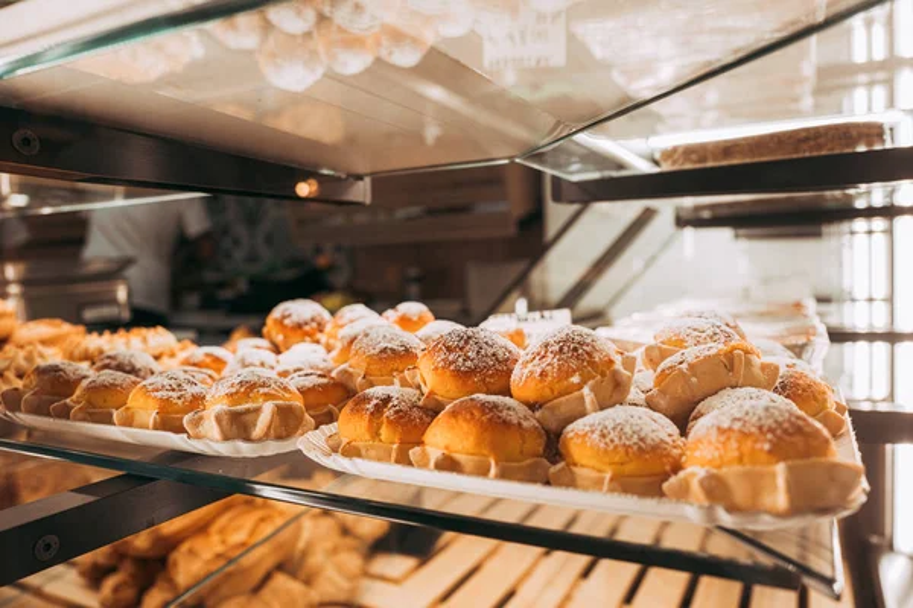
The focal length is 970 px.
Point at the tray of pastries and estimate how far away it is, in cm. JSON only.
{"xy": [600, 421], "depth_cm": 49.0}
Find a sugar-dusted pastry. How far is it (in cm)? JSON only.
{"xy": [764, 462], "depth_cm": 44.1}
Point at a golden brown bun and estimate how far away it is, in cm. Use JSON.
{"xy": [757, 437], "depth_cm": 45.0}
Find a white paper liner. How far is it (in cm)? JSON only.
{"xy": [572, 494], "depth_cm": 45.4}
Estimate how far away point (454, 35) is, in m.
0.538
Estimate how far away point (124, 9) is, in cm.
48.4
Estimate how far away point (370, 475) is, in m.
0.519
